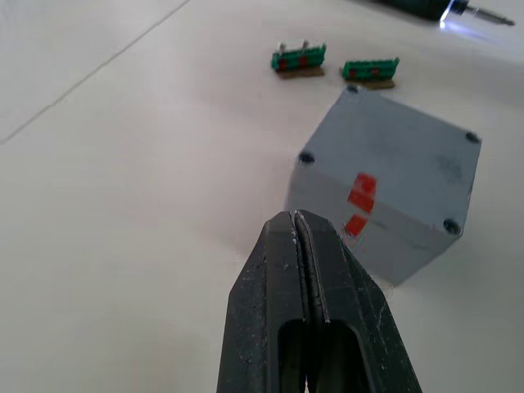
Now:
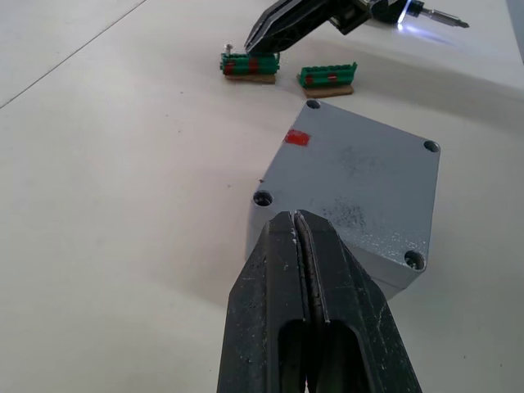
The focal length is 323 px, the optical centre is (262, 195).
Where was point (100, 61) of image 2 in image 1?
[156, 53]
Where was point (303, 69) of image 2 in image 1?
[346, 63]
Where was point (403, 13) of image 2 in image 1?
[446, 11]
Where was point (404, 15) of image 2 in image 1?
[447, 13]
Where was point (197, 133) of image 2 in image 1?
[246, 120]
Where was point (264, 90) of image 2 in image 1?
[308, 82]
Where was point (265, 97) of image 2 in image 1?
[309, 89]
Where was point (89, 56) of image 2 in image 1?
[146, 47]
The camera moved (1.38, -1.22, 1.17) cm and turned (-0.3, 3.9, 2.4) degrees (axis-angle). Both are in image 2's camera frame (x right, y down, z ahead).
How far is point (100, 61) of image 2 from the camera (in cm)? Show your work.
Same point in image 1: (156, 53)
Lens distortion: small
Without the rotation = (156, 53) rotated by (0.3, -3.9, -2.4) degrees = (125, 52)
Parallax in x = 125 - 100 = 25 px
Pixels from centre = 125 - 262 = -137 px
Depth = (focal length * move right - pixels from centre * move ahead) / parallax = (323 * 1.38 - (-137) * 1.17) / 25 = (445.74 - (-160.29)) / 25 = 606.03 / 25 = 24.2 cm
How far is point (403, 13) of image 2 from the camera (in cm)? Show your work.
Same point in image 1: (446, 11)
Lens distortion: small
Without the rotation = (446, 11) rotated by (0.3, -3.9, -2.4) degrees = (411, 8)
Parallax in x = 411 - 403 = 8 px, too small to triangulate
Depth by eye ~ 32.2 cm
